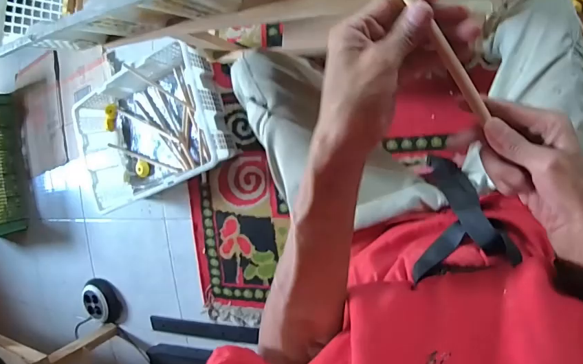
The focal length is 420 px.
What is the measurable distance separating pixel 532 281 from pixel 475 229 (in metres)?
0.13

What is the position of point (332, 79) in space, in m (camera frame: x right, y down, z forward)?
(0.027, -0.071, 0.285)

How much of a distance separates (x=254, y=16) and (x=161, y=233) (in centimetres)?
99.3

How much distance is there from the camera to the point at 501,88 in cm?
52.1

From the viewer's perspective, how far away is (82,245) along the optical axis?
4.932 ft

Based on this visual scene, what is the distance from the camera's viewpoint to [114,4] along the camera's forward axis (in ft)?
1.18

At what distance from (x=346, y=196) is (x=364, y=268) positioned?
0.18 meters

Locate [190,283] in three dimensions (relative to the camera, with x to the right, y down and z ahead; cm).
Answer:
(-32.6, 31.9, 129.0)

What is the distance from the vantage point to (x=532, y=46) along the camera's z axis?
48.7cm

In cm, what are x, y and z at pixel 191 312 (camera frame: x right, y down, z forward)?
(-33.2, 41.9, 130.3)

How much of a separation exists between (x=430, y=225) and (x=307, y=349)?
21.9cm

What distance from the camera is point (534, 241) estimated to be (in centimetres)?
38.6

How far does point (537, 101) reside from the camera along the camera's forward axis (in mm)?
468

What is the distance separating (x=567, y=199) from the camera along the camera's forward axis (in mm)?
262

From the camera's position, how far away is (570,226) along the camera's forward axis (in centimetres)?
27.3

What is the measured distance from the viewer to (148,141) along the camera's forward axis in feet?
3.96

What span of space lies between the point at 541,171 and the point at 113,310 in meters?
1.51
